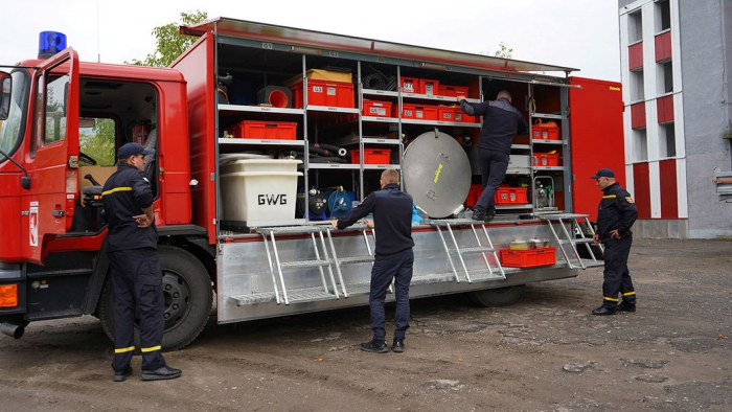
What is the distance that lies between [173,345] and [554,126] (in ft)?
20.4

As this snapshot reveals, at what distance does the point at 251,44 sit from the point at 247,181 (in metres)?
1.48

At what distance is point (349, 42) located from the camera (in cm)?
699

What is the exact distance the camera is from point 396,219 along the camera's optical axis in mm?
6082

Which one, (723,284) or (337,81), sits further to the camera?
(723,284)

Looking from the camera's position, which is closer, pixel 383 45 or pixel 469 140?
pixel 383 45

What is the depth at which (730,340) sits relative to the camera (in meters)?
6.21

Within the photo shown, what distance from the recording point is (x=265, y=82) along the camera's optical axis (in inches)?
308

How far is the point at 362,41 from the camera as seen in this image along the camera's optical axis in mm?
7023

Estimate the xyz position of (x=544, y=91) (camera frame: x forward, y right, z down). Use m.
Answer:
(9.36, 2.78, -1.79)

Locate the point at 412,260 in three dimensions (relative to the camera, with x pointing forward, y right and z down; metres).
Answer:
(6.21, 0.48, 0.57)

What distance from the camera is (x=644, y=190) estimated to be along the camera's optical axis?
24844mm

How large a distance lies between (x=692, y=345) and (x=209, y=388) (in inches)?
185

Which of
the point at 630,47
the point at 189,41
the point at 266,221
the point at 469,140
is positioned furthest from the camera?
the point at 630,47

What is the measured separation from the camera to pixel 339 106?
7121mm

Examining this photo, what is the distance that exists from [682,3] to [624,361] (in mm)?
21884

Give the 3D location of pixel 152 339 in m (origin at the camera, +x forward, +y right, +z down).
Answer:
(5.11, -1.82, 1.14)

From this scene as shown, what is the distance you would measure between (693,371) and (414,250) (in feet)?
10.5

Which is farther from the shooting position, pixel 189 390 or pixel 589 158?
pixel 589 158

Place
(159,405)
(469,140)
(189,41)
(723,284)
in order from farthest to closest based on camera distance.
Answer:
(189,41) > (723,284) > (469,140) > (159,405)

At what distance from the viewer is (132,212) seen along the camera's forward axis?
5.15 m

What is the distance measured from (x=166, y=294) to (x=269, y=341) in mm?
1315

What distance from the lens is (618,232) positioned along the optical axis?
780 cm
